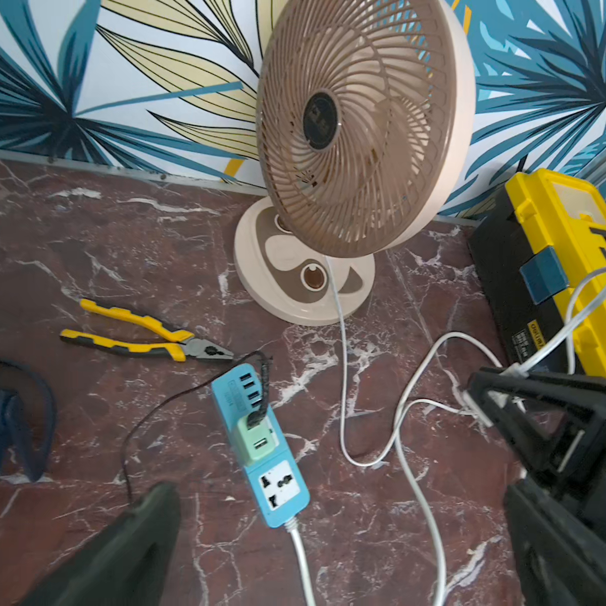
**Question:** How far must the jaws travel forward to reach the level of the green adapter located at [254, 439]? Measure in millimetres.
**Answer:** roughly 170 millimetres

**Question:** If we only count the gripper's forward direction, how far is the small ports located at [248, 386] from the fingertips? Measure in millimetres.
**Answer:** roughly 245 millimetres

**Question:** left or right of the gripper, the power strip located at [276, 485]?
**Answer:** left

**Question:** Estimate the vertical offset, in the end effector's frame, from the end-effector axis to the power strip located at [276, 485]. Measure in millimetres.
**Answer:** down by 231 millimetres

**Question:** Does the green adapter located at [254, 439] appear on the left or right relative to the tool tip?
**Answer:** left

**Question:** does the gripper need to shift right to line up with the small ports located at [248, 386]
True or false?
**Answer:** false

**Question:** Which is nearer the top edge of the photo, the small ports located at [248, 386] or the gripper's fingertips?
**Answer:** the small ports located at [248, 386]

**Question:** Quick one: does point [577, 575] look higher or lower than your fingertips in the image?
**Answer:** lower

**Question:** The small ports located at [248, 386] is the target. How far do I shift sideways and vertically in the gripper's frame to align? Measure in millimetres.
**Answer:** left by 106 millimetres, down by 170 millimetres

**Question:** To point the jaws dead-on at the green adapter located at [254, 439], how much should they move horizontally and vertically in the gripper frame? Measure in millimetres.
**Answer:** left by 82 millimetres, down by 166 millimetres

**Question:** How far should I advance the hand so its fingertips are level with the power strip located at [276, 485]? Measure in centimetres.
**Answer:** roughly 17.2 centimetres

